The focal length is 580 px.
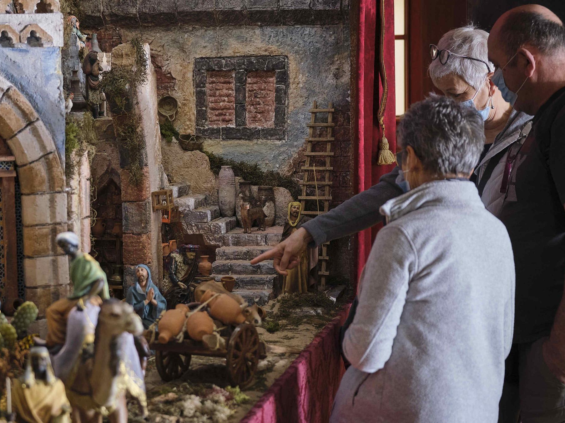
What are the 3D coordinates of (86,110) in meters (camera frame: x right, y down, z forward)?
(-2.15, -1.11, 6.33)

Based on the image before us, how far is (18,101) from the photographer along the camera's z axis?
380cm

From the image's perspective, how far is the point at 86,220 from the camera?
4.36 metres

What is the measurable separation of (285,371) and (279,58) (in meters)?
4.65

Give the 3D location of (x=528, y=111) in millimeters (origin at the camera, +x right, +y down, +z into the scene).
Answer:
(901, -368, 2127)

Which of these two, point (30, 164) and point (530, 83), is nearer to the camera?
point (530, 83)

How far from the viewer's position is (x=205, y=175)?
6949mm

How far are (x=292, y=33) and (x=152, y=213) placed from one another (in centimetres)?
255

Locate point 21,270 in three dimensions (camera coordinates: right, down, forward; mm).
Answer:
(-1847, 417, 4081)

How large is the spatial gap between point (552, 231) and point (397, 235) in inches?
30.4

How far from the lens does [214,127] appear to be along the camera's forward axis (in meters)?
6.89

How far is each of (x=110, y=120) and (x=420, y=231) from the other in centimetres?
567

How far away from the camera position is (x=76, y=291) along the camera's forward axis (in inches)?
66.8

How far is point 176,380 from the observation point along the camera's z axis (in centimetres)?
259

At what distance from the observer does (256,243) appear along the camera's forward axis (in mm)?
6155

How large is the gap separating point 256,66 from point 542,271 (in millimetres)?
5121

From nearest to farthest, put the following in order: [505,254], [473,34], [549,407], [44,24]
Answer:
[505,254], [549,407], [473,34], [44,24]

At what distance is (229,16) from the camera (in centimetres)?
646

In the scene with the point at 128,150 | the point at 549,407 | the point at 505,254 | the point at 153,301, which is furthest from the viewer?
the point at 128,150

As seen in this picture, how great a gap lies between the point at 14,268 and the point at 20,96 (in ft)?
3.85

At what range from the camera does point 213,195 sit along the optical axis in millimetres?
7000

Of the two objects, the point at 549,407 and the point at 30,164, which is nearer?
the point at 549,407

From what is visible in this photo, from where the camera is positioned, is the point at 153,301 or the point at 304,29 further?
the point at 304,29
